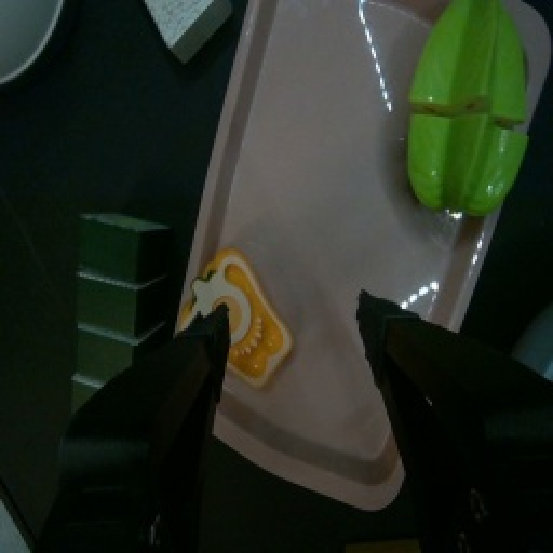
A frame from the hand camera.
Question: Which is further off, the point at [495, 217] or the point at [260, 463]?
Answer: The point at [260, 463]

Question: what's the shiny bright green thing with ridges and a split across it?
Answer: it looks like a toy starfruit that's made to be cut in two.

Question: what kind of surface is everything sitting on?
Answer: it's all on a dark, nearly black surface.

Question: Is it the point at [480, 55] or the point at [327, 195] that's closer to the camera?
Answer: The point at [480, 55]

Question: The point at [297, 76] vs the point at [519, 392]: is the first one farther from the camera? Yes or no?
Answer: Yes

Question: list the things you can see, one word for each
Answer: tray, starfruit, pepper, blocks, gripper

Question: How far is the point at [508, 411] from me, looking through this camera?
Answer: 0.071 m

